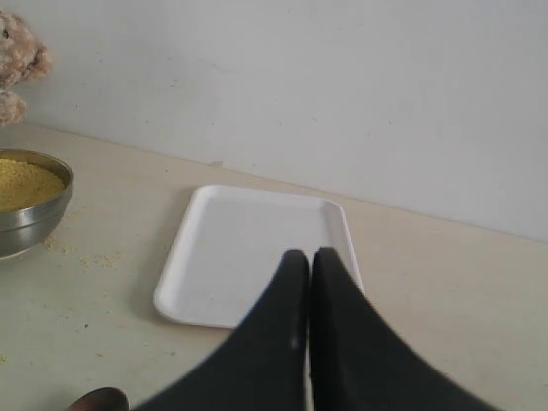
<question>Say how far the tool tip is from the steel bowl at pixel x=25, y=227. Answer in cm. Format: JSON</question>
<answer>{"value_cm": 40.3}</answer>
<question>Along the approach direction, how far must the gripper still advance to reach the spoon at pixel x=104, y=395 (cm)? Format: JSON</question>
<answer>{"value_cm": 14.4}</answer>
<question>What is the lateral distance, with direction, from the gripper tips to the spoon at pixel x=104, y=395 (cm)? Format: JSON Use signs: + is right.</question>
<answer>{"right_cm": -13.4}</answer>
